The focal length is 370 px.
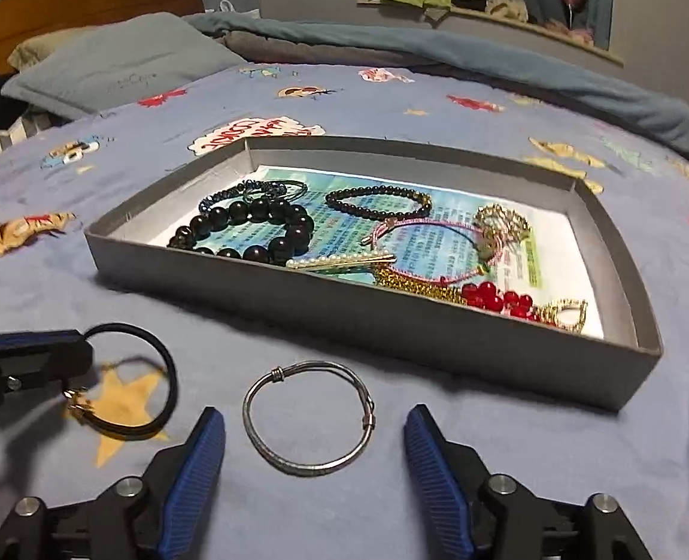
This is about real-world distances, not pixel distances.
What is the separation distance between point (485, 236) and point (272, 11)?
2.560m

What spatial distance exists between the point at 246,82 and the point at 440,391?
836 millimetres

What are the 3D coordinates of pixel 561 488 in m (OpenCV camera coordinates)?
(0.076, 0.066, 0.094)

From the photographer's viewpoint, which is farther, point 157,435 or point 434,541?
point 157,435

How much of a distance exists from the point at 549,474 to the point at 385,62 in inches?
46.18

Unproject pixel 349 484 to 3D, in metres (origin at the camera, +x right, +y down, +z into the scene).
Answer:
(0.003, 0.063, 0.103)

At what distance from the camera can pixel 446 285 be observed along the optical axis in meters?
0.181

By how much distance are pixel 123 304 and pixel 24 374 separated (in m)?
0.079

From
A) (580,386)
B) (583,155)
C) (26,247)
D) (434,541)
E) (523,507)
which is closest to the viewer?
(523,507)

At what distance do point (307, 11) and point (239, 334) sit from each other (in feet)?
8.259

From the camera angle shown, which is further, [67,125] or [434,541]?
[67,125]

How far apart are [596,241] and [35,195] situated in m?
0.559

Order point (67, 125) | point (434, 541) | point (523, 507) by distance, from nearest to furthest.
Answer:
point (523, 507)
point (434, 541)
point (67, 125)

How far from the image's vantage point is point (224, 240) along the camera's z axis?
22.6 cm

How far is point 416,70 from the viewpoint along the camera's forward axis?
1.002 meters

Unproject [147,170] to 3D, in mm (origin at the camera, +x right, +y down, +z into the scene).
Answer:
(-206, -122, 342)

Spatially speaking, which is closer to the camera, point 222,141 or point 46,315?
point 46,315

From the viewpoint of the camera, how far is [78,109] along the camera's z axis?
0.598 metres

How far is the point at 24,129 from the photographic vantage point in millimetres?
598

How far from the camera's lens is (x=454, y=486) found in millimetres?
73

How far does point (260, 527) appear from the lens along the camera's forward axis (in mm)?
91

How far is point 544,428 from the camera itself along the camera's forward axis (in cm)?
11.4

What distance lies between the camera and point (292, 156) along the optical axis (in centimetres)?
31.7
